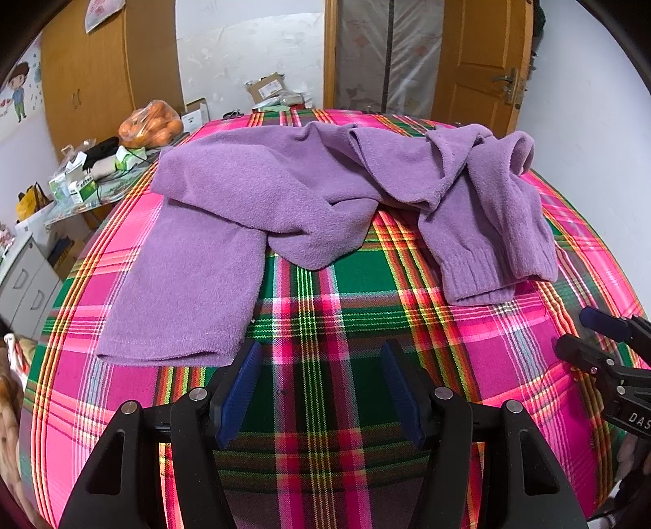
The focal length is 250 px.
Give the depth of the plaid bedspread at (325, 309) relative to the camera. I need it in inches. 5 inches
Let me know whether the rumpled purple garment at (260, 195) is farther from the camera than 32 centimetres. no
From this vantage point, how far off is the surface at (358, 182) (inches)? 8 inches
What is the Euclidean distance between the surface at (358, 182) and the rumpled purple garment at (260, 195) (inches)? 3 inches
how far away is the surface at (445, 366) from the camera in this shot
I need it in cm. 11 centimetres
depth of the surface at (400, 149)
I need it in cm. 17 centimetres
